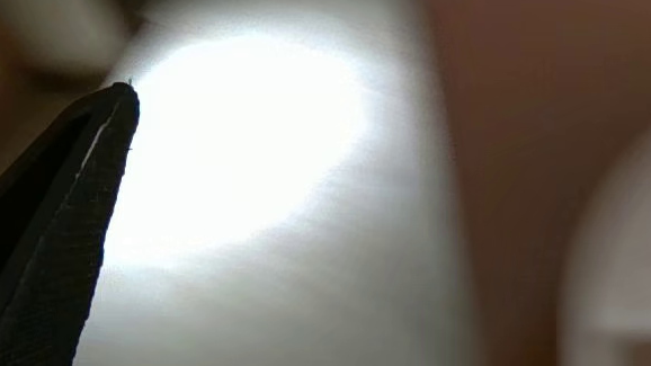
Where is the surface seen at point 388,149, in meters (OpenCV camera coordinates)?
(0.157, -0.086, 1.815)

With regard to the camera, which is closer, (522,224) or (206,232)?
(522,224)

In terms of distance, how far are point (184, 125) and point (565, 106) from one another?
1541 millimetres

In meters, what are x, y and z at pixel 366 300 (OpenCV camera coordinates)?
(0.086, 0.241, 1.526)

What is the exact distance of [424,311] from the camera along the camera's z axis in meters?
1.463

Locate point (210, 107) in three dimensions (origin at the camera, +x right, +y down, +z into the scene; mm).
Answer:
(-336, -223, 2141)

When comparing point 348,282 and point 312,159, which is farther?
point 312,159

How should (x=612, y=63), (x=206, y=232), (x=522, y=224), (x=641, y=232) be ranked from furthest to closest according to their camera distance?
(x=206, y=232), (x=522, y=224), (x=612, y=63), (x=641, y=232)

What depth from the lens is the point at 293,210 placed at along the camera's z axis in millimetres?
1762

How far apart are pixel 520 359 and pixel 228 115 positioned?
4.031ft

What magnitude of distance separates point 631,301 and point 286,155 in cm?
147.2

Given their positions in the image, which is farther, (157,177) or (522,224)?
(157,177)

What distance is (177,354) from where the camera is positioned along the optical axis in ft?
5.158

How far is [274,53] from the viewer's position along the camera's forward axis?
2237mm

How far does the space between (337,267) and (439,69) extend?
3.072ft

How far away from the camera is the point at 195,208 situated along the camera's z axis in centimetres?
186.5

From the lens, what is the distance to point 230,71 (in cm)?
223.6

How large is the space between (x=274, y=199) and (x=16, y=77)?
1.161 metres

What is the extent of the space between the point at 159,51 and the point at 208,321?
1.150 m

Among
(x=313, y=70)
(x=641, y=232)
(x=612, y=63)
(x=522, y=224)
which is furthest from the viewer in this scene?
(x=313, y=70)

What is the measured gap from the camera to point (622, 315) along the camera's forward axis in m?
0.462

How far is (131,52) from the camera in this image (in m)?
2.467

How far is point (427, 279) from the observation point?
151.2 cm
